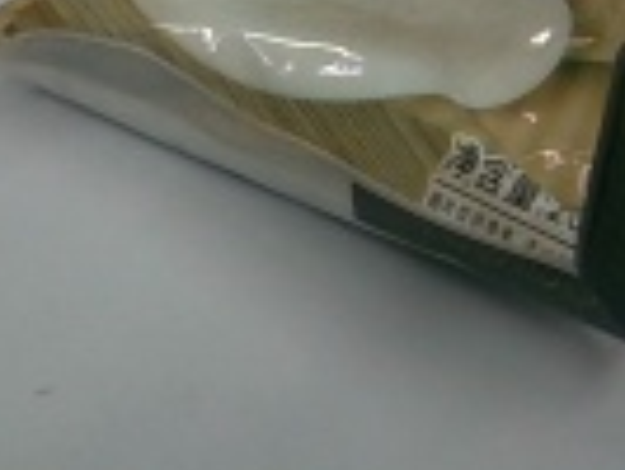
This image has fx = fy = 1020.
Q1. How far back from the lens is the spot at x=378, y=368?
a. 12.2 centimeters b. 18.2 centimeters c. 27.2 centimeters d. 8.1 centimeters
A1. b. 18.2 centimeters

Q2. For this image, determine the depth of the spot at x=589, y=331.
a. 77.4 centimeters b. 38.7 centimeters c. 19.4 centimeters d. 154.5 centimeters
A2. c. 19.4 centimeters

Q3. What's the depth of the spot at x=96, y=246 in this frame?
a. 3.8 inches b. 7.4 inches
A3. b. 7.4 inches

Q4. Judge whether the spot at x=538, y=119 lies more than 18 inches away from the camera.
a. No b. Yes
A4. a. No

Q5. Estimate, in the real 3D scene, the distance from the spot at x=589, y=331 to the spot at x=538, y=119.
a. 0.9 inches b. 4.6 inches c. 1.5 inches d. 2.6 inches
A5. c. 1.5 inches

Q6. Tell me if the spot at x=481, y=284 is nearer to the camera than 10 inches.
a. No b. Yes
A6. b. Yes

